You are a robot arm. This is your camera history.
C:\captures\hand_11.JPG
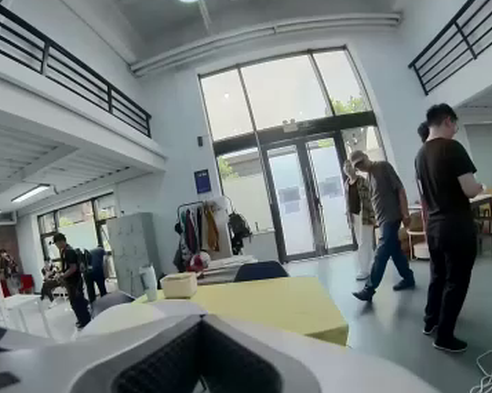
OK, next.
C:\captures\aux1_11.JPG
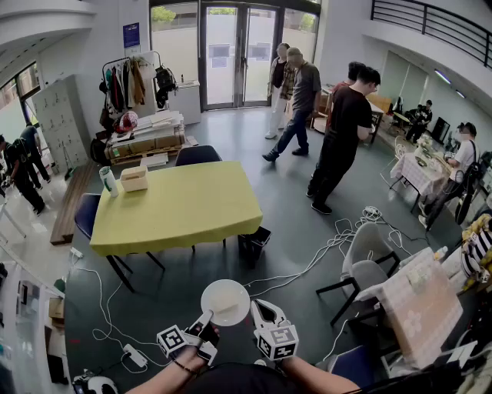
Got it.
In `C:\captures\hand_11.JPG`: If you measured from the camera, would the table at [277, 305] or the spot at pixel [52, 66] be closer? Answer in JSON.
{"estimate": "table at [277, 305]"}
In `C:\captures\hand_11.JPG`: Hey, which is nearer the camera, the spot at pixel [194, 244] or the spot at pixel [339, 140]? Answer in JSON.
{"estimate": "spot at pixel [194, 244]"}
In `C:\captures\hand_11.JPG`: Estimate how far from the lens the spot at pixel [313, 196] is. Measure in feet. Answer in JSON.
{"estimate_ft": 13.5}
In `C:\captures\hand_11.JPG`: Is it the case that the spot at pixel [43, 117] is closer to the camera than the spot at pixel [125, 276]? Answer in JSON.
{"estimate": true}
